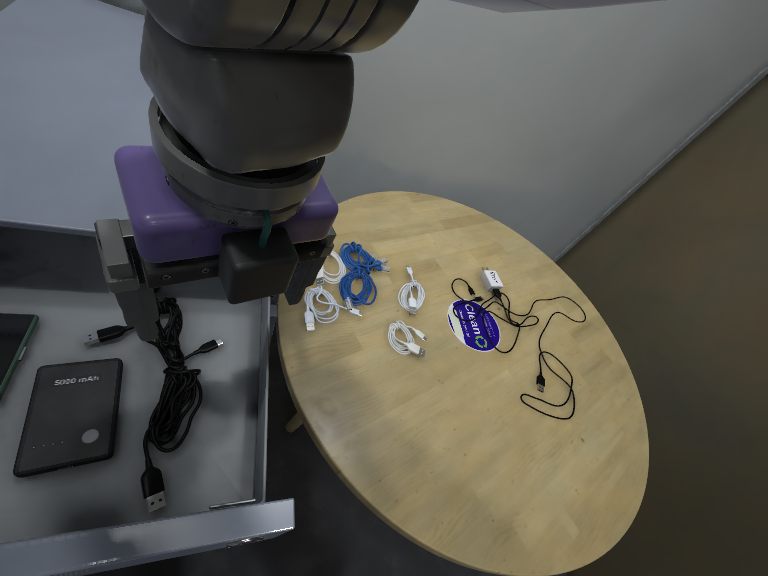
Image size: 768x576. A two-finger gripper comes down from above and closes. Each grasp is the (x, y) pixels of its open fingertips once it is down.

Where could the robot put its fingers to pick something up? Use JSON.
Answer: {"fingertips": [[132, 433], [201, 435]]}

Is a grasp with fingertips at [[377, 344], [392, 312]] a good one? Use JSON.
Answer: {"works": false, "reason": "slips"}

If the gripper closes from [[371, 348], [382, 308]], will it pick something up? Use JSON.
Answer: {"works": false, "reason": "misses"}

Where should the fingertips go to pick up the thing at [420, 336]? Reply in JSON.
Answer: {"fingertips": [[400, 357], [411, 323]]}

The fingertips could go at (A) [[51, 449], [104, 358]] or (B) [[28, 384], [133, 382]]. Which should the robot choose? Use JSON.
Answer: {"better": "B", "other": "finger_hits_object"}

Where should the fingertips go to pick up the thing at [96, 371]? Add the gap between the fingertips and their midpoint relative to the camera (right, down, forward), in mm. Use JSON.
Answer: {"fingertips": [[12, 424], [134, 405]], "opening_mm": 86, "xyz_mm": [-284, 117, 314]}

